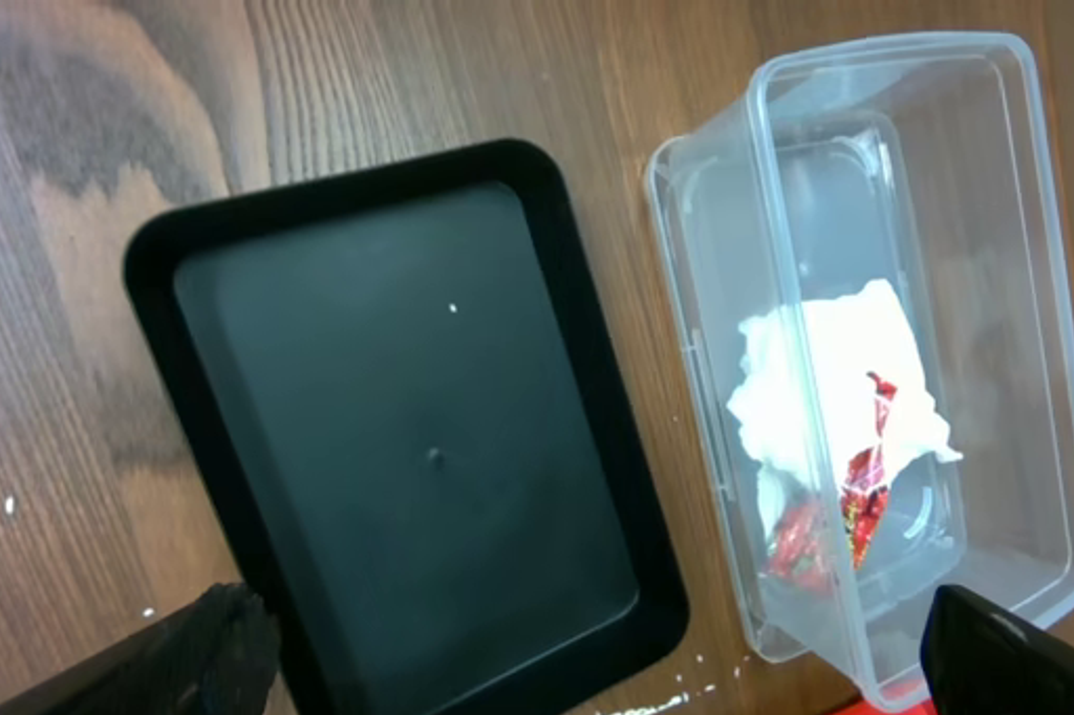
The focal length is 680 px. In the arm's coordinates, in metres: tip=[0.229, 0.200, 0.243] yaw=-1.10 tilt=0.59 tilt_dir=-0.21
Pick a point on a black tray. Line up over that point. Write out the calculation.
Black tray: at (368, 302)
Where the gripper would land: (390, 442)
Error right in the picture ≈ -0.011 m
Error up in the picture ≈ 0.067 m
Picture right, in the arm's axes = (cos(yaw), sin(yaw)) = (cos(-1.10), sin(-1.10)) = (0.454, -0.891)
Picture up, in the arm's axes = (-sin(yaw), cos(yaw)) = (0.891, 0.454)
Move = error right * picture right + error up * picture up = -0.011 * (0.454, -0.891) + 0.067 * (0.891, 0.454) = (0.055, 0.040) m
Target = tip + move = (0.229, 0.200) + (0.055, 0.040) = (0.284, 0.240) m
Distance to move = sqrt(0.055^2 + 0.040^2) = 0.068 m
Already lined up (within 0.02 m)? 0.068 >= 0.02, so no
